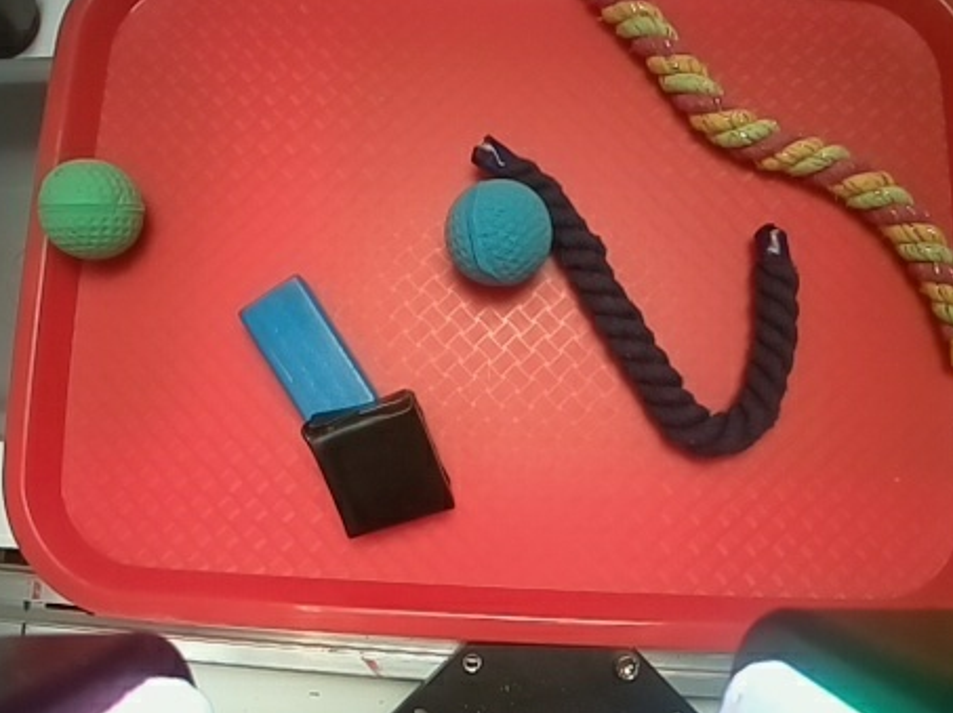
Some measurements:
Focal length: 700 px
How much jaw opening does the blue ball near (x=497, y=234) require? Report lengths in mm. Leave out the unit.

40

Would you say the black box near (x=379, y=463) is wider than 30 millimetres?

yes

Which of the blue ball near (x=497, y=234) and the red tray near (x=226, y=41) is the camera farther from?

red tray

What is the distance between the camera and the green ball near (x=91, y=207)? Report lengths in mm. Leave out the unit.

278

